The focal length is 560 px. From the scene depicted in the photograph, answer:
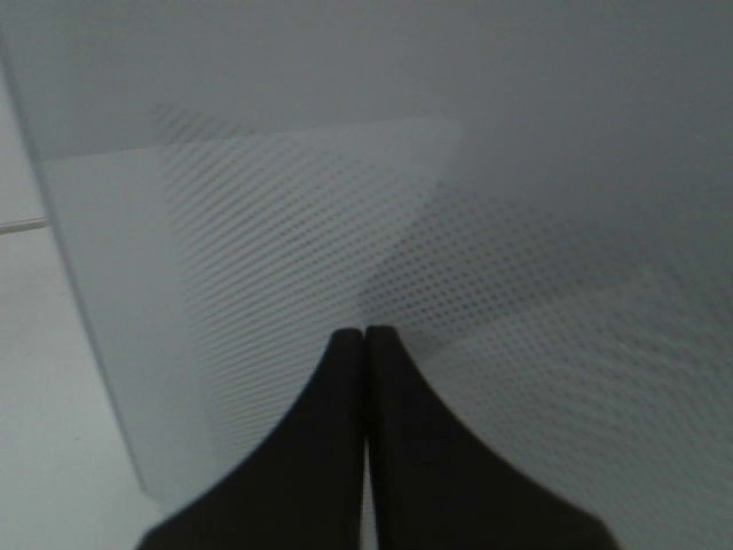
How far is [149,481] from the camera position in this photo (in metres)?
0.25

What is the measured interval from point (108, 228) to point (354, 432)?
0.11m

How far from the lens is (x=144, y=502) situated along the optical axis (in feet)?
0.86

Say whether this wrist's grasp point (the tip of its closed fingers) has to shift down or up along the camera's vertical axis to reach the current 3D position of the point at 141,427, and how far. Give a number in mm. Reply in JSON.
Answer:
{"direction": "down", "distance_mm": 38}

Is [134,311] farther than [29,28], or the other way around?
[134,311]

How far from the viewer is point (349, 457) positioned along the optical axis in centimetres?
7.4

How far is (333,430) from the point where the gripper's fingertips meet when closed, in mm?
41

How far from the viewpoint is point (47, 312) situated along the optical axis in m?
0.35

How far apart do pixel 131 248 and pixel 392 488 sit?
123 mm

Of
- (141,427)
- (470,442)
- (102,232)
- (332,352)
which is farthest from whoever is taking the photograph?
(141,427)

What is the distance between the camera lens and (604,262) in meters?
0.09

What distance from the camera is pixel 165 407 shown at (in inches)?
7.91

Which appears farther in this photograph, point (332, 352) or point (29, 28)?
point (29, 28)

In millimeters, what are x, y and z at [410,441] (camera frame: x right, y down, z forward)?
(6, 26, 77)

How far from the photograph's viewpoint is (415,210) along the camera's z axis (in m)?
0.11

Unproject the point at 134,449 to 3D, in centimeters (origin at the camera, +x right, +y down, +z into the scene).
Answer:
(-9.7, 8.4, 24.0)

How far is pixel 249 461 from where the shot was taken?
0.07m

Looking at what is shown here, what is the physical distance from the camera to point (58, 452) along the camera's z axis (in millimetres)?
279

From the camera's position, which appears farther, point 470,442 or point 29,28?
point 29,28

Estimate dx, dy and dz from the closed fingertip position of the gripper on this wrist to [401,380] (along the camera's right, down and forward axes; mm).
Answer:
(6, -10, -27)

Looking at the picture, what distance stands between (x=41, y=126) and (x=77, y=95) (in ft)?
0.07

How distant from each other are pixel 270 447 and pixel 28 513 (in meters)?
0.24

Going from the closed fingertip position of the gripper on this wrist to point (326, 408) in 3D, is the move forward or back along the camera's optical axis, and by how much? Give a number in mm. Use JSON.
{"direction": "back", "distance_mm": 34}

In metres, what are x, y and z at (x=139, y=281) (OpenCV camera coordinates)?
(-0.067, 0.009, 0.169)

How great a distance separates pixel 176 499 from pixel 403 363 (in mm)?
186

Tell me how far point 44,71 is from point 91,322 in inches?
3.56

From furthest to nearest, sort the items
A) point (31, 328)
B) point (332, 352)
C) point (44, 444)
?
point (31, 328) > point (44, 444) > point (332, 352)
